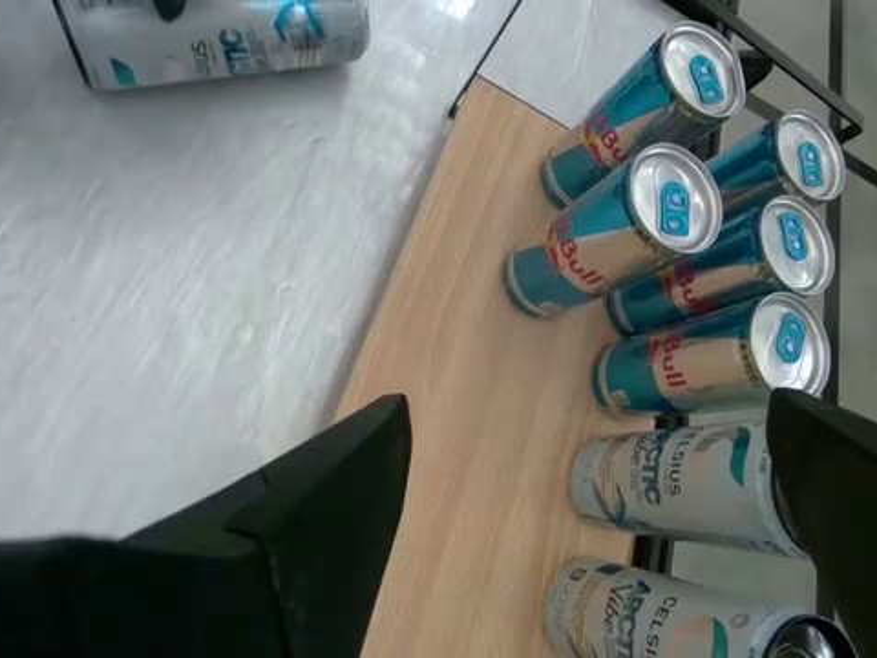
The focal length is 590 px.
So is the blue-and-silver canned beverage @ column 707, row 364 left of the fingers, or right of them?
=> Right
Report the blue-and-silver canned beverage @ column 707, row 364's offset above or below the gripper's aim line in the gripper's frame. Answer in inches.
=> 2.5 in down
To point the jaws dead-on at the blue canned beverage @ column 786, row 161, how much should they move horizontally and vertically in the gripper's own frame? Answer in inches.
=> 5.0 in right and 1.1 in up
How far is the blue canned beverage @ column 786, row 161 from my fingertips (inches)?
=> Around 10.2 in
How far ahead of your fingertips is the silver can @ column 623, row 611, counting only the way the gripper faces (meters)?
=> Around 0.120 m
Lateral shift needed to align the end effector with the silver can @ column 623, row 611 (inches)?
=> 1.4 in right
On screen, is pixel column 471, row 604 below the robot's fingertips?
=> Yes
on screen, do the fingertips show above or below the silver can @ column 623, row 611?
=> Above
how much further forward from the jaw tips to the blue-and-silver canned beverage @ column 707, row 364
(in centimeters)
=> Around 17.3 cm
